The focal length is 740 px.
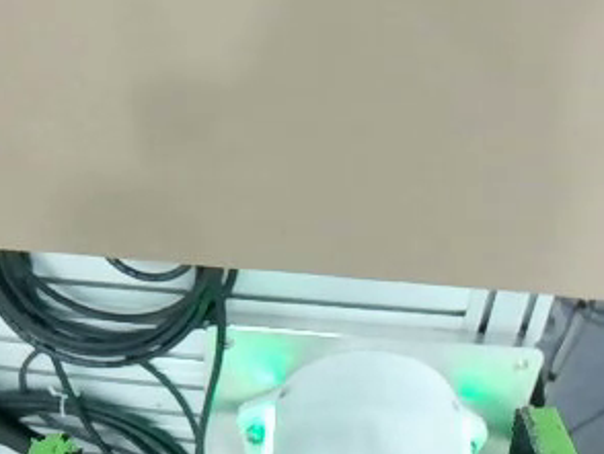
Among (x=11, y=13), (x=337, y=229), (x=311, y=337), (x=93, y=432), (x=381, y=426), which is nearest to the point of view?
(x=11, y=13)

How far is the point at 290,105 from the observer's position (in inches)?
11.03

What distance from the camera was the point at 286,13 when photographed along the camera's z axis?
0.860ft

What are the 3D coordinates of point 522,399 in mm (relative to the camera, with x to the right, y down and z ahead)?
(165, 127, 531)

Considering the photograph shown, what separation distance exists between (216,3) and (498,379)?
14.48 inches

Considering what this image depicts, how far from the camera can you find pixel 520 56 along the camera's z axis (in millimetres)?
266

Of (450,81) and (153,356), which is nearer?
(450,81)

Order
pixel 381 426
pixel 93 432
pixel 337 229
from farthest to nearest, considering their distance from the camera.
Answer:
pixel 93 432, pixel 381 426, pixel 337 229

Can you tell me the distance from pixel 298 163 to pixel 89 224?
94mm

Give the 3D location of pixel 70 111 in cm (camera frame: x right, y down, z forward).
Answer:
(-9.1, -4.6, 28.4)

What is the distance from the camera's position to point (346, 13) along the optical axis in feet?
0.858

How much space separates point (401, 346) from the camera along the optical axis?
515 mm

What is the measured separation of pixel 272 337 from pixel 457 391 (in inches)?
5.57

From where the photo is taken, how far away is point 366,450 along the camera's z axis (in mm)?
457

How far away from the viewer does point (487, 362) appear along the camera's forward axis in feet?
1.700

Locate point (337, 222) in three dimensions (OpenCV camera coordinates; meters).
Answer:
(0.015, -0.002, 0.306)

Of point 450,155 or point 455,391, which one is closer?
point 450,155

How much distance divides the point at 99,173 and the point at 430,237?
0.139 metres

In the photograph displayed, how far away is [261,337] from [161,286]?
0.078 meters

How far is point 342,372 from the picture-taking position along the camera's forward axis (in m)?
0.505

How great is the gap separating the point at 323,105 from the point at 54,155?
0.364 feet

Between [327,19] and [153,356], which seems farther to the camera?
[153,356]

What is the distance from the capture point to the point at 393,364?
1.675ft
